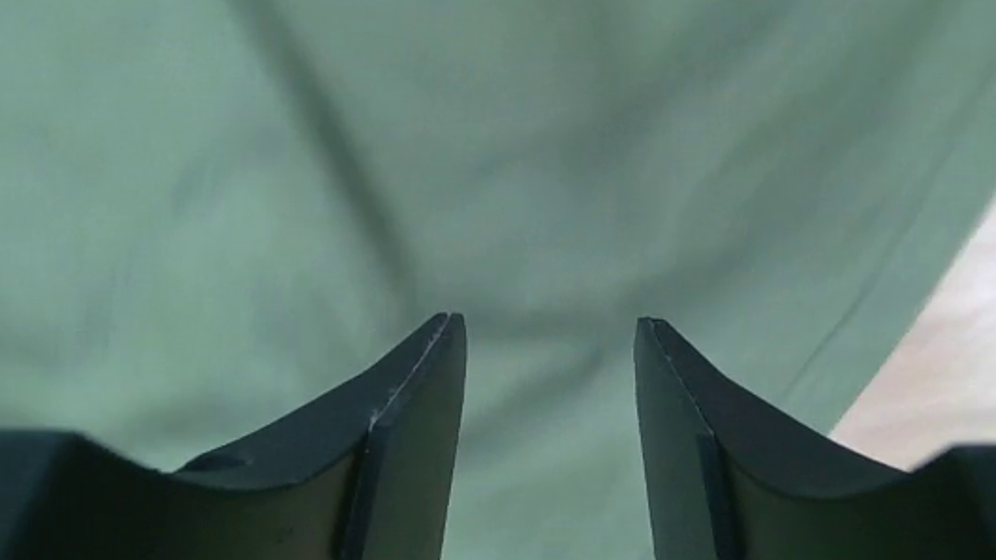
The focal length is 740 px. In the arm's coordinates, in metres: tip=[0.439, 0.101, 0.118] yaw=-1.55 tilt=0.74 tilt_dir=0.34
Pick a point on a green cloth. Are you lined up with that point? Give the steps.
Green cloth: pixel (324, 68)
Going straight down, the gripper lands at: (634, 243)
Gap right in the image ≈ -0.112 m
Gap up in the image ≈ 0.058 m
Image right, in the arm's axes = (cos(yaw), sin(yaw)) = (cos(-1.55), sin(-1.55)) = (0.021, -1.000)
Image up, in the arm's axes = (-sin(yaw), cos(yaw)) = (1.000, 0.021)
Move = gap right × image right + gap up × image up = -0.112 × (0.021, -1.000) + 0.058 × (1.000, 0.021) = (0.056, 0.113) m
New position = tip + move = (0.439, 0.101) + (0.056, 0.113) = (0.495, 0.214) m
Length of the move = √(0.056² + 0.113²) = 0.126 m
Lined up (within 0.02 m)? 0.126 ≥ 0.02, so no
